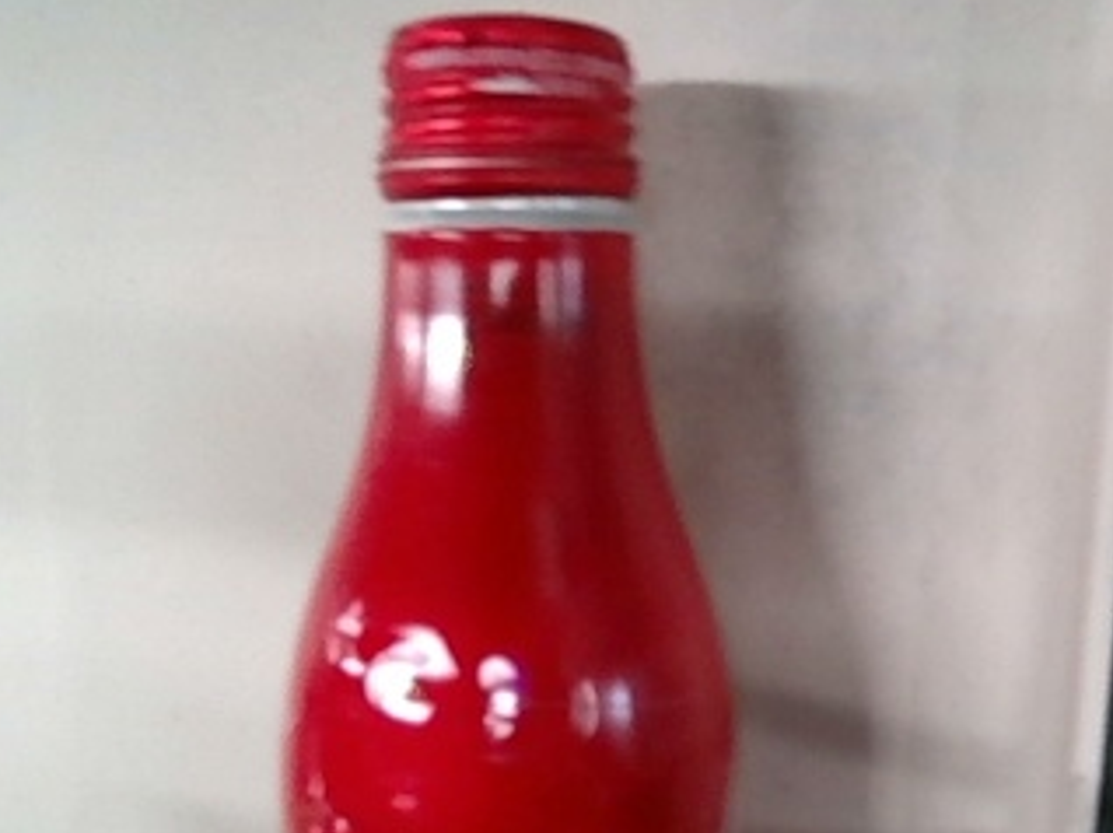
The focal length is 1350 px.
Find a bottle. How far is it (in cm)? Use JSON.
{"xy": [505, 757], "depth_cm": 13.8}
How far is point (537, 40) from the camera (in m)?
0.144
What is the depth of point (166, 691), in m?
0.216
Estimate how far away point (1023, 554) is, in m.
0.173
